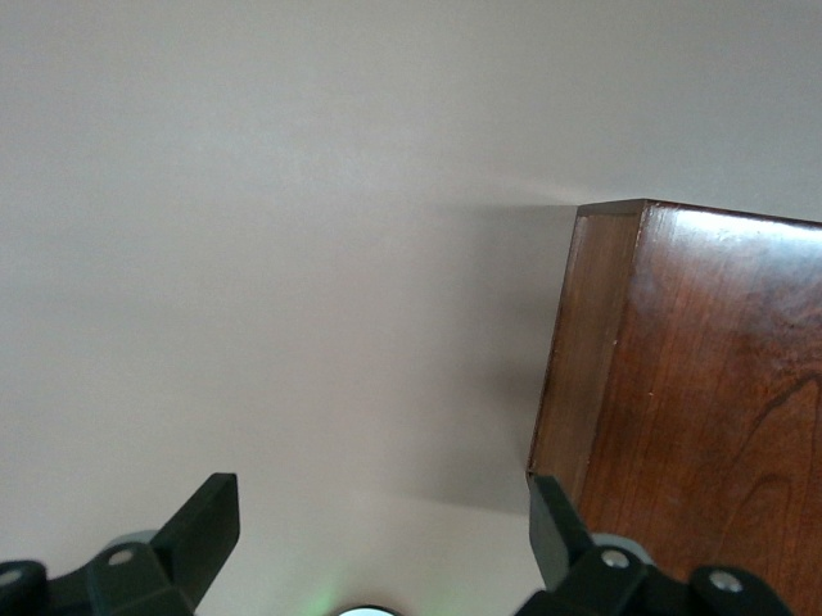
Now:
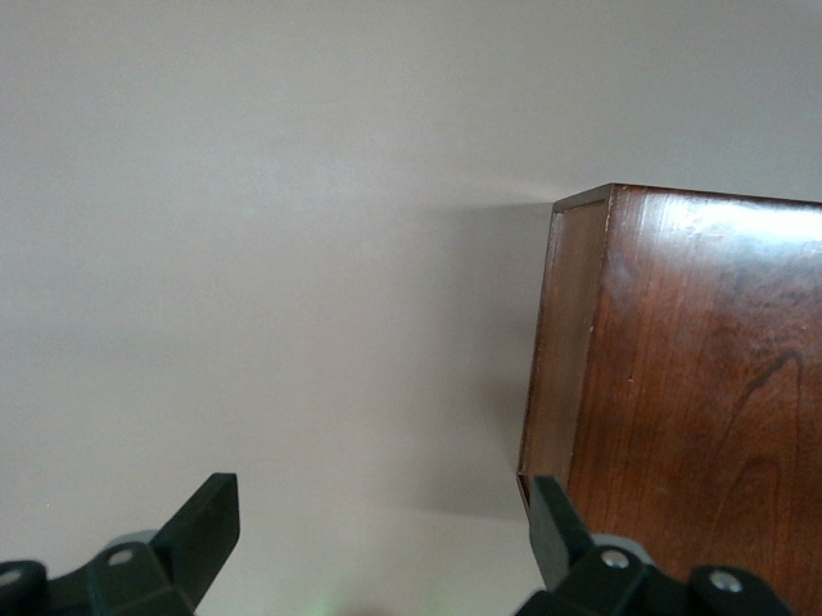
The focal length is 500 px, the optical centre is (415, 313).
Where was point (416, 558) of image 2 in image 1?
[424, 547]
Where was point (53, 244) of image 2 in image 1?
[77, 225]
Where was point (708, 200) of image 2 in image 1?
[740, 220]
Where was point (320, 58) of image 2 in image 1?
[350, 49]
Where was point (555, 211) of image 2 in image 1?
[580, 214]
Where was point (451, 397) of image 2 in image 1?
[466, 393]
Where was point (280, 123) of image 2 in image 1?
[307, 114]
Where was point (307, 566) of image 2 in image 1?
[317, 549]
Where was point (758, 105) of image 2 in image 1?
[793, 115]
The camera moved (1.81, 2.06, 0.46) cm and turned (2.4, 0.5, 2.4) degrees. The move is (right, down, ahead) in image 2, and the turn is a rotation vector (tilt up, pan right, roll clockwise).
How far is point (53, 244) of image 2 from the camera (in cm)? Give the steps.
Same point in image 1: (77, 225)
Lens distortion: small
Corrected for the turn = (77, 225) rotated by (-2.4, -0.5, -2.4) degrees = (70, 260)
Disparity in x = 70 - 53 = 17 px
Pixels from centre = 70 - 415 = -345 px
Depth = (focal length * move right - pixels from centre * move ahead) / disparity = (500 * 1.81 - (-345) * 0.46) / 17 = (905 - (-158.7)) / 17 = 1063.7 / 17 = 62.6 cm
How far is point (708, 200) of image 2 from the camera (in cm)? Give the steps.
Same point in image 1: (740, 220)
Lens distortion: small
Corrected for the turn = (740, 220) rotated by (-2.4, -0.5, -2.4) degrees = (728, 229)
Disparity in y = 229 - 200 = 29 px
Pixels from centre = 229 - 313 = -84 px
Depth = (focal length * move down - pixels from centre * move ahead) / disparity = (500 * 2.06 - (-84) * 0.46) / 29 = (1030 - (-38.64)) / 29 = 1068.64 / 29 = 36.8 cm
